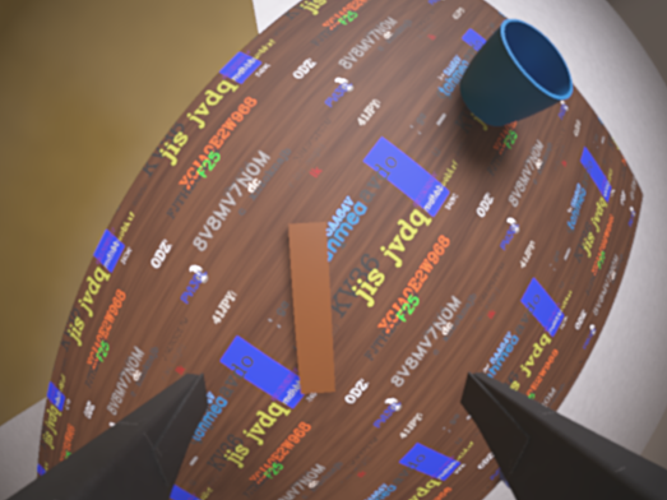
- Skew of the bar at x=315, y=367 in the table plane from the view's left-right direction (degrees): 87
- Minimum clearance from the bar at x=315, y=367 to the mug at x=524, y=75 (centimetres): 18.5
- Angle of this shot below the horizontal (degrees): 84
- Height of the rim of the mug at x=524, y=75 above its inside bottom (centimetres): 8.6
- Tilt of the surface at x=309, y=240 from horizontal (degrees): 0
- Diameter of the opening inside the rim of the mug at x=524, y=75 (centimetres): 7.7
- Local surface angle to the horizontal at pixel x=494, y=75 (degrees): 88
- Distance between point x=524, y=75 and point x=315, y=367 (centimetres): 28.7
